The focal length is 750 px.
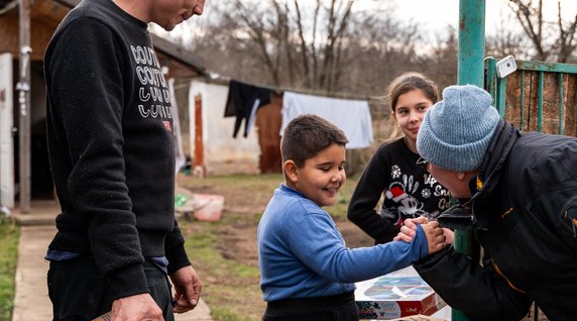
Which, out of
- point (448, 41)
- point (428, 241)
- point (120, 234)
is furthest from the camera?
point (448, 41)

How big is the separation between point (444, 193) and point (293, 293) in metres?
1.05

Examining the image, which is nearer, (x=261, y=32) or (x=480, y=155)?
(x=480, y=155)

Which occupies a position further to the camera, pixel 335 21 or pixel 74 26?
pixel 335 21

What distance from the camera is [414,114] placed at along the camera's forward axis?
357 cm

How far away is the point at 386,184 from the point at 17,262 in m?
6.07

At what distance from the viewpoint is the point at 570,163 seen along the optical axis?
6.74ft

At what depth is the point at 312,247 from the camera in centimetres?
265

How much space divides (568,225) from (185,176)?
72.3ft

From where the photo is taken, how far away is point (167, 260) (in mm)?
2547

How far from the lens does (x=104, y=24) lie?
2149 millimetres

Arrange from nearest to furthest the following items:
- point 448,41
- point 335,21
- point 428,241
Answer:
point 428,241, point 448,41, point 335,21

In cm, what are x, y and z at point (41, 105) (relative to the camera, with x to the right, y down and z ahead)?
(-548, -123, 1691)

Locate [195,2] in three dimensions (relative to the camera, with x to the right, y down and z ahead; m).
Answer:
(-0.29, -0.49, 2.34)

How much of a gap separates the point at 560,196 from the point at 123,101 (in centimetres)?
126

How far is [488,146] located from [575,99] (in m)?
1.08

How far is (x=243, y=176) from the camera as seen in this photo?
23.0 m

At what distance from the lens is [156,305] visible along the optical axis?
210 cm

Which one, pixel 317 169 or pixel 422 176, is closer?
pixel 317 169

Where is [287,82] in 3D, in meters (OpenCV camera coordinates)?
(-0.02, -3.02, 28.96)

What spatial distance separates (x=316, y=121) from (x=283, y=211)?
42 centimetres

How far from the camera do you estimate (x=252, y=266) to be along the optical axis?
29.5 ft

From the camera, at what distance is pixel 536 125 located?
2.98 m
